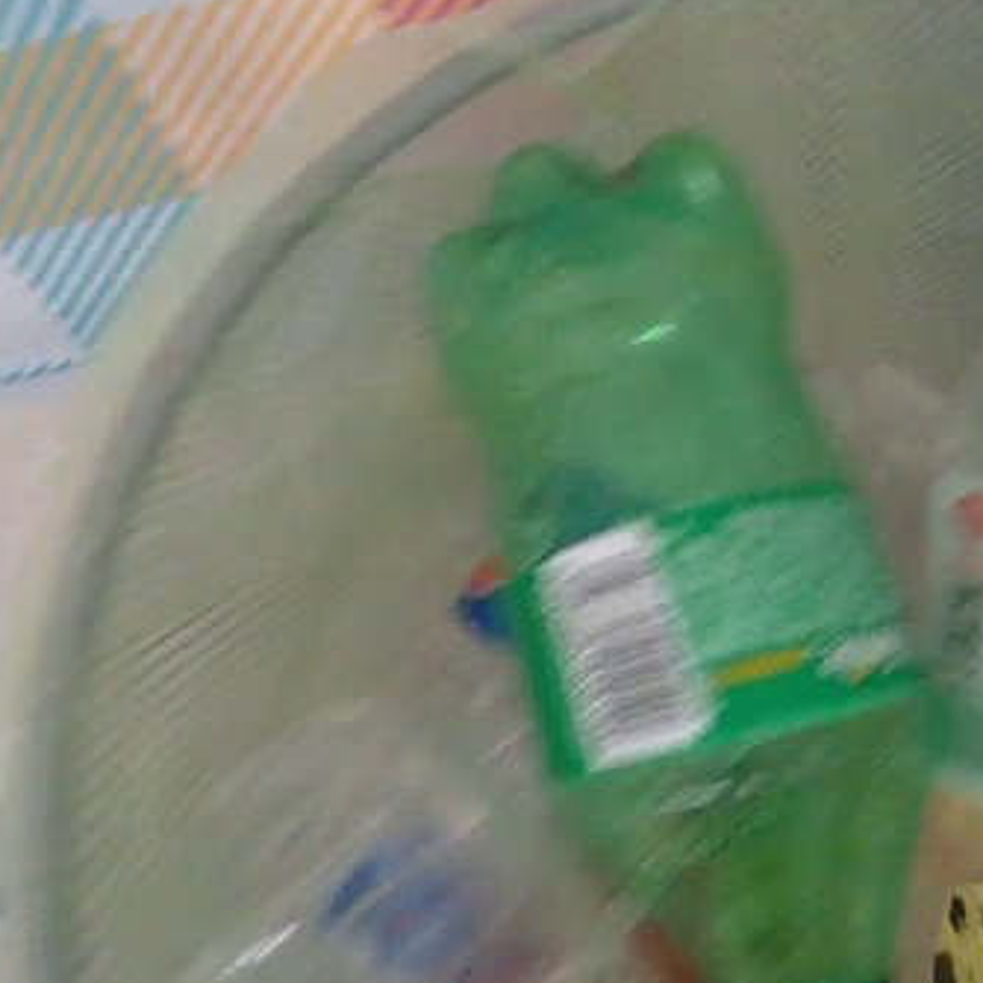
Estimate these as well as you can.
Operator: Which half of the frame is the worse place to drop a tool that must not touch the part of the tall round pale-green translucent bin at pixel x=139, y=687, left or right?
Robot: Left.
Operator: If the camera panned right, would the tall round pale-green translucent bin at pixel x=139, y=687's distance from the centre of the view grow?
Robot: Yes.
